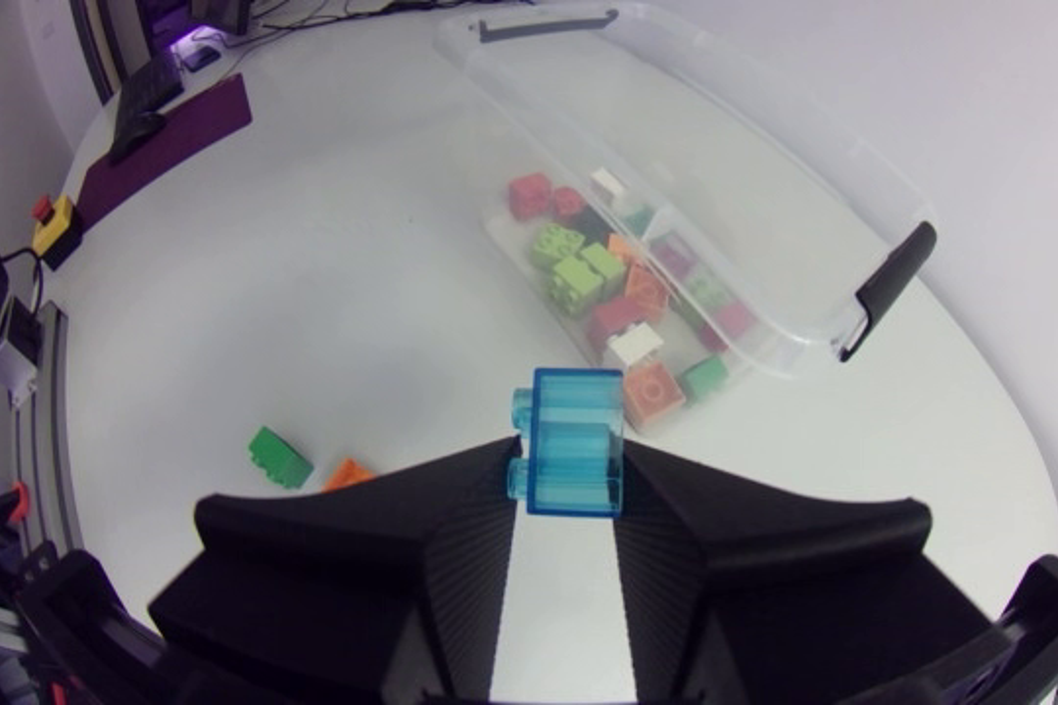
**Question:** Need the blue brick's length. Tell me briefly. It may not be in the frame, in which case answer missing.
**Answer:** It measures roughly 0.032 meters.

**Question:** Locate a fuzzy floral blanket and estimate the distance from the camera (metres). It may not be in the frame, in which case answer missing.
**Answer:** missing

